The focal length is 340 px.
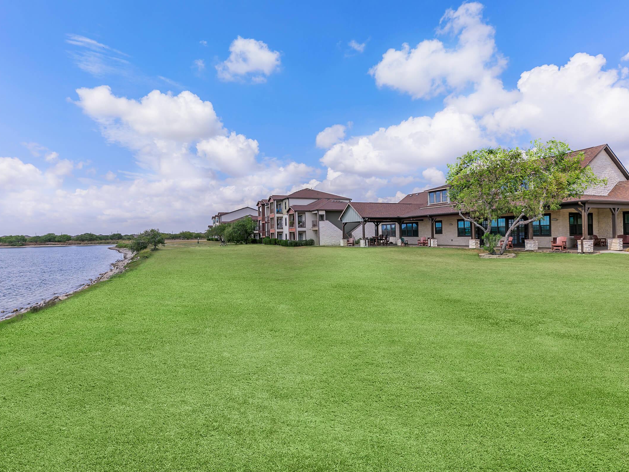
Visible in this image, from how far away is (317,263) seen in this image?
67.6ft

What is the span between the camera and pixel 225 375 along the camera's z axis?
5.03 meters

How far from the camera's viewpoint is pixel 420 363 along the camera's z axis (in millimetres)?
5404

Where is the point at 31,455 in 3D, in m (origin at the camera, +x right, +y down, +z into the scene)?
(-2.81, 2.18, 3.29)

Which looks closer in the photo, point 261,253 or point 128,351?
point 128,351

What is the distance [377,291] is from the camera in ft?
37.4

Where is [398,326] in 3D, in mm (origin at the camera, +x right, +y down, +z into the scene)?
(1807, 1953, 7402)

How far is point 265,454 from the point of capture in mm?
3295

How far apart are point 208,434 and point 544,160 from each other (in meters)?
26.2

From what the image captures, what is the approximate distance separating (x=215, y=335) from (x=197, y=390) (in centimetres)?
238

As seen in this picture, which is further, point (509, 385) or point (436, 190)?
point (436, 190)

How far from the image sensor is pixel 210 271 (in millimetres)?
17632

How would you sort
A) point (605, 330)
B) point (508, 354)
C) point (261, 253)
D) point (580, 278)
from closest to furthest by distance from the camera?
point (508, 354), point (605, 330), point (580, 278), point (261, 253)

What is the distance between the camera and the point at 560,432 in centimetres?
368

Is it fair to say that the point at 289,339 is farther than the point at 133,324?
No

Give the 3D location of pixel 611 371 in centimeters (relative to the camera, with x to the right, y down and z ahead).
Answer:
(434, 199, 514)

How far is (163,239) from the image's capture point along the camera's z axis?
1866 inches

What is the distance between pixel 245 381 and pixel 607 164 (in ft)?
109

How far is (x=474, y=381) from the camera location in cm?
480

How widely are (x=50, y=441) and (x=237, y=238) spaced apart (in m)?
53.5

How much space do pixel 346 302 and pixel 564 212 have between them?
23.5 metres

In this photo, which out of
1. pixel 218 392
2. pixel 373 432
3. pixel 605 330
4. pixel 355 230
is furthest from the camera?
pixel 355 230

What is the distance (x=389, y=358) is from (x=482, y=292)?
687 cm
